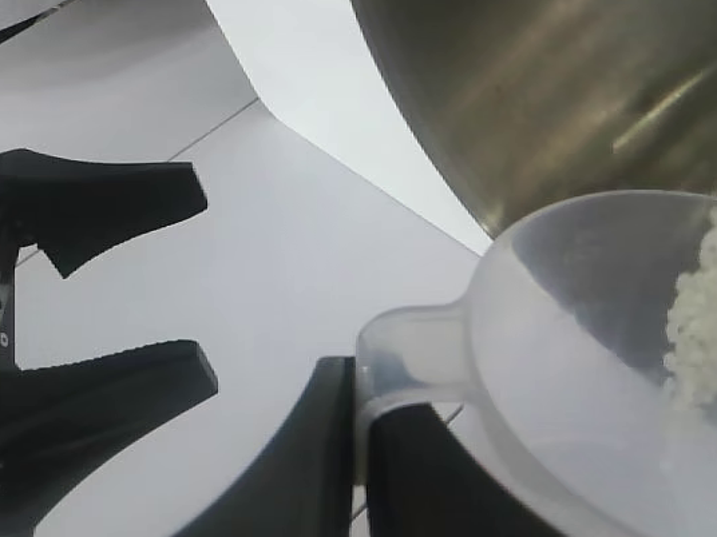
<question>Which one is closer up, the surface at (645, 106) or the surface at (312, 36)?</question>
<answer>The surface at (645, 106).</answer>
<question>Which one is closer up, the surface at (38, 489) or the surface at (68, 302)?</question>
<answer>The surface at (38, 489).</answer>
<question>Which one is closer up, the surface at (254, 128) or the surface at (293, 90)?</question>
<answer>The surface at (293, 90).</answer>
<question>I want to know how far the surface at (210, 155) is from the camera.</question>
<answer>68.3 cm.</answer>
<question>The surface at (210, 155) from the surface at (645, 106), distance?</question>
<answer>53.7 cm.</answer>
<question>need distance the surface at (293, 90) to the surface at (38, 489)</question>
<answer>44.6 cm.</answer>
